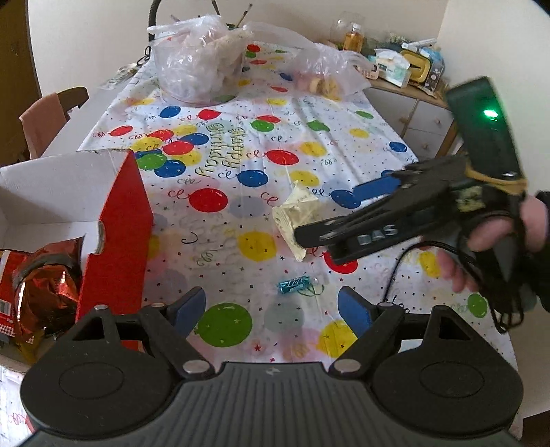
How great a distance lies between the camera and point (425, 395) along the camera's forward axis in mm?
43

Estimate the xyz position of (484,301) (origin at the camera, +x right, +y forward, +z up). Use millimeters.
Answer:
(296, 258, -101)

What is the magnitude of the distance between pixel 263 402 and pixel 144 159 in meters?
0.385

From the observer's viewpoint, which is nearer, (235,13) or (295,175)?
(295,175)

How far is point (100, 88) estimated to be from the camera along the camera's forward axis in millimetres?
528

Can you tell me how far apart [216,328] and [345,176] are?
0.277 metres

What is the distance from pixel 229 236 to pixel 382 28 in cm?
102.3

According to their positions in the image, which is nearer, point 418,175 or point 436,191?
point 436,191

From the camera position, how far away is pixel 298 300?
0.244m

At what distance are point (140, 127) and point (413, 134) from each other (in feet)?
2.968

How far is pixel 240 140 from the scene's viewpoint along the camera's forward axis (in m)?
0.397

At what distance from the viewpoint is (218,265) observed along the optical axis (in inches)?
10.12

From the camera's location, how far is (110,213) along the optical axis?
0.169 m

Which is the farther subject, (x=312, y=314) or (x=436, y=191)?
(x=312, y=314)

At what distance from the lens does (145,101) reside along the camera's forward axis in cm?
46.4

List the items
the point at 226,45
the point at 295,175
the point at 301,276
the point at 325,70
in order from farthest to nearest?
the point at 325,70
the point at 226,45
the point at 295,175
the point at 301,276

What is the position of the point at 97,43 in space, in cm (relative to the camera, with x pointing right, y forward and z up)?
(-64.0, 58.5, 68.0)

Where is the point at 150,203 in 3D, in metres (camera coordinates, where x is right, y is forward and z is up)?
(-0.152, 0.297, 0.033)

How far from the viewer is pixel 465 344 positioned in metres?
0.056

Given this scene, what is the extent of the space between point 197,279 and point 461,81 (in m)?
1.194

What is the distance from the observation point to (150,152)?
0.357m

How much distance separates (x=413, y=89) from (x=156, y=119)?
85.9 centimetres

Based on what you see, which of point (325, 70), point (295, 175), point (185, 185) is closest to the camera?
point (185, 185)
